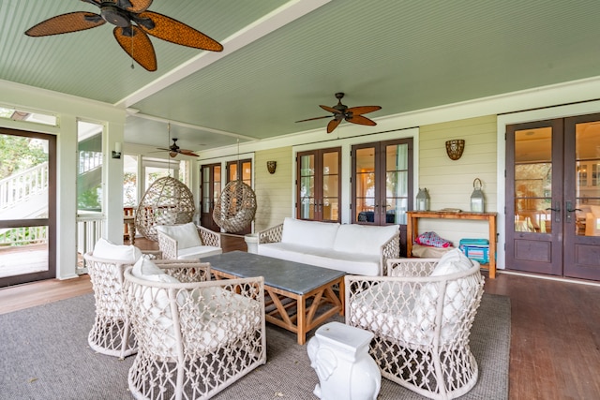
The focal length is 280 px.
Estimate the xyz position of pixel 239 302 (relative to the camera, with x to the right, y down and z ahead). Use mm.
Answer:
(-438, 741, 2062)

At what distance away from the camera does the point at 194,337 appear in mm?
1648

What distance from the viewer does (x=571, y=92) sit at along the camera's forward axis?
3982 mm

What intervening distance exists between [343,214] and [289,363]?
174 inches

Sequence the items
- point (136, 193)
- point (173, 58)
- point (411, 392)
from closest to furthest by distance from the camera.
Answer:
point (411, 392)
point (173, 58)
point (136, 193)

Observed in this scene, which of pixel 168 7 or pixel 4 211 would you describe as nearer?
pixel 168 7

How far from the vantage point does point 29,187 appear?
4.12m

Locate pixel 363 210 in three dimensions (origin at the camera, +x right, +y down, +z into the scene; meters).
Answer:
(1.34, 0.22, 6.03)

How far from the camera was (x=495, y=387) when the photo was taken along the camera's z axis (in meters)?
1.79

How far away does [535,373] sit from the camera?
197cm

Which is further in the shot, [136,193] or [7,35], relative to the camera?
[136,193]

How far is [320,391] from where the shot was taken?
1705 millimetres

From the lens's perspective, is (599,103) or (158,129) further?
(158,129)

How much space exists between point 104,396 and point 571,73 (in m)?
5.77

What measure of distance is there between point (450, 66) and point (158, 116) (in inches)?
200

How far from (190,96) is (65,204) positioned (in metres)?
2.50

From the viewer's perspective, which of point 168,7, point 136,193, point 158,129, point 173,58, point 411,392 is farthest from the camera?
point 136,193

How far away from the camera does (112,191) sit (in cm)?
471

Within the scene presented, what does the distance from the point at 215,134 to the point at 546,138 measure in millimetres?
6581

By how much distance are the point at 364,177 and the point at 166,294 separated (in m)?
5.00

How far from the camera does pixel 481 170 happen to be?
4.69 m

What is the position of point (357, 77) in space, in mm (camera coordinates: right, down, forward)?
(755, -1608, 3725)

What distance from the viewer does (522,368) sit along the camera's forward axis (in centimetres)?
202
